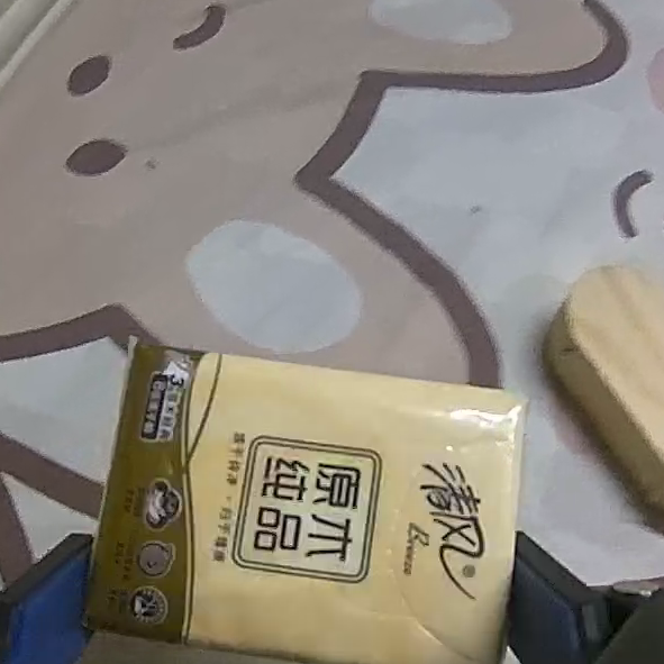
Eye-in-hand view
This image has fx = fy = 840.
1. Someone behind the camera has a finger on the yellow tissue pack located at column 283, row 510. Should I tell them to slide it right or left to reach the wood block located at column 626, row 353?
right
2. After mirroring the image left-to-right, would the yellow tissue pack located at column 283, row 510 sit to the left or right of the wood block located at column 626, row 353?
right
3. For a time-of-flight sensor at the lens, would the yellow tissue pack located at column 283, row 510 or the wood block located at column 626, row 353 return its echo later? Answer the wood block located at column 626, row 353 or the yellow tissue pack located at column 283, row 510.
the wood block
